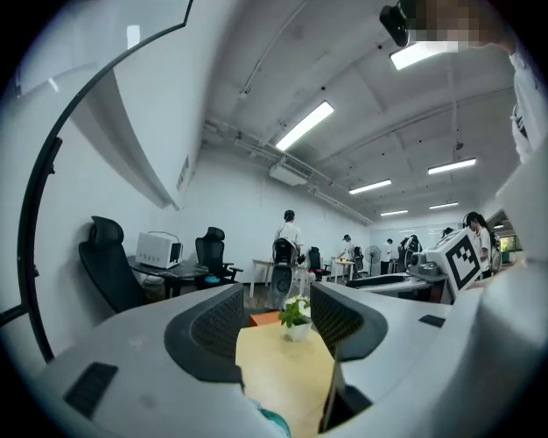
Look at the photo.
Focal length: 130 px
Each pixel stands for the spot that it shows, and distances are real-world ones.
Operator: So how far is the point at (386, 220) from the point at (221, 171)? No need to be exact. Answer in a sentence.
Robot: Between the point at (386, 220) and the point at (221, 171), the distance is 23 ft.
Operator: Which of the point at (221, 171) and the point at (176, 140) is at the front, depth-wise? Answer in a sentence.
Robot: Comparing the point at (221, 171) and the point at (176, 140), the smaller distance from the camera belongs to the point at (176, 140).
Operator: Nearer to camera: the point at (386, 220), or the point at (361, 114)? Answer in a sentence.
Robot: Of the point at (386, 220) and the point at (361, 114), nearest the camera position is the point at (361, 114).
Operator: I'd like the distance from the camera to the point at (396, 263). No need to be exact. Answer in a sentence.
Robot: In this image, the depth of the point at (396, 263) is roughly 12 ft.
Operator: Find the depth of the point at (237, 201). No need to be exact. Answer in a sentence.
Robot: Seen from the camera, the point at (237, 201) lies at a depth of 10 ft.
